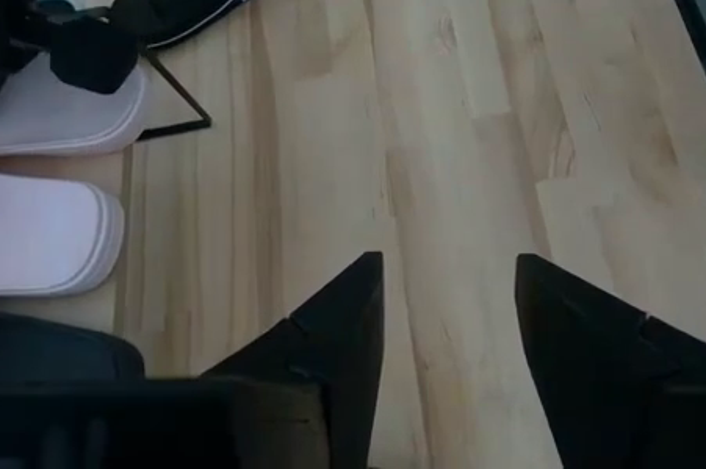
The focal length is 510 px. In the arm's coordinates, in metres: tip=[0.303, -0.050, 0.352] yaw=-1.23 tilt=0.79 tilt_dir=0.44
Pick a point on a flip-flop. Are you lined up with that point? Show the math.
Flip-flop: pixel (5, 235)
Going straight down, the gripper lands at: (458, 392)
Offset right in the image ≈ -0.326 m
Offset up in the image ≈ 0.098 m
Image right, in the arm's axes = (cos(yaw), sin(yaw)) = (cos(-1.23), sin(-1.23)) = (0.334, -0.942)
Image up, in the arm's axes = (-sin(yaw), cos(yaw)) = (0.942, 0.334)
Move = offset right × image right + offset up × image up = -0.326 × (0.334, -0.942) + 0.098 × (0.942, 0.334) = (-0.017, 0.340) m
Goal = tip + move = (0.303, -0.050) + (-0.017, 0.340) = (0.286, 0.290) m
Distance to move = √((-0.017)² + 0.340²) = 0.340 m
Lined up (within 0.02 m)? 0.340 ≥ 0.02, so no
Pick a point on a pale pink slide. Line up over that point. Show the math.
Pale pink slide: pixel (54, 119)
Going straight down, the gripper lands at: (458, 392)
Offset right in the image ≈ -0.308 m
Offset up in the image ≈ 0.190 m
Image right, in the arm's axes = (cos(yaw), sin(yaw)) = (cos(-1.23), sin(-1.23)) = (0.334, -0.942)
Image up, in the arm's axes = (-sin(yaw), cos(yaw)) = (0.942, 0.334)
Move = offset right × image right + offset up × image up = -0.308 × (0.334, -0.942) + 0.190 × (0.942, 0.334) = (0.076, 0.354) m
Goal = tip + move = (0.303, -0.050) + (0.076, 0.354) = (0.379, 0.304) m
Distance to move = √(0.076² + 0.354²) = 0.362 m
Lined up already (within 0.02 m)? 0.362 ≥ 0.02, so no
